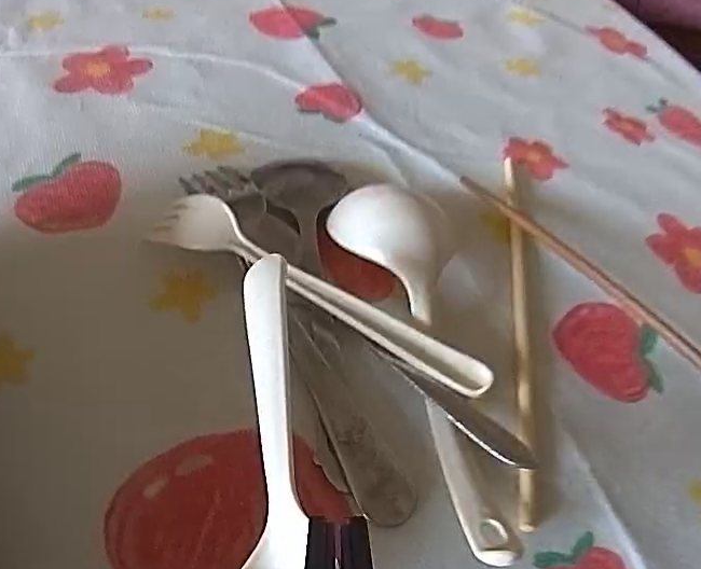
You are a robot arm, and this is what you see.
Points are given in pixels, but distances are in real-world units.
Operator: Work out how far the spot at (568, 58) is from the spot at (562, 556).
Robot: 35.5 centimetres
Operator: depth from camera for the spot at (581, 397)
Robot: 24.1 centimetres
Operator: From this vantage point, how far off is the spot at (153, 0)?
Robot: 40.6 centimetres
